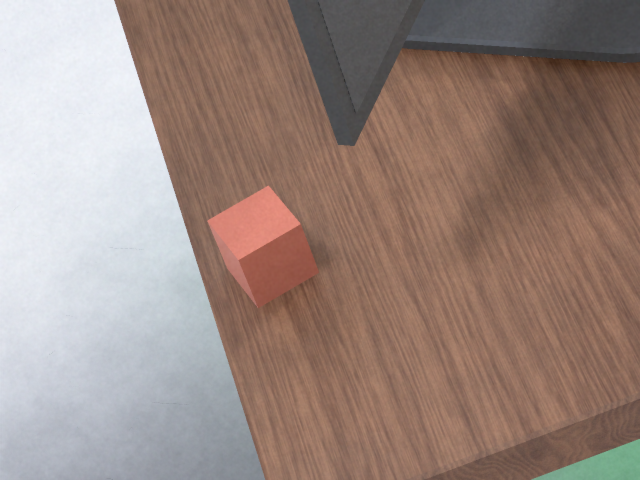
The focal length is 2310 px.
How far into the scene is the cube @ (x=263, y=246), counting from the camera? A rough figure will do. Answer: 1.09 m
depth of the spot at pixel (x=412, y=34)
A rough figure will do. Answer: 1.20 m
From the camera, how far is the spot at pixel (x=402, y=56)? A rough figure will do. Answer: 1.21 m
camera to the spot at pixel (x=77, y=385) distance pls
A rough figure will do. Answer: 2.34 m
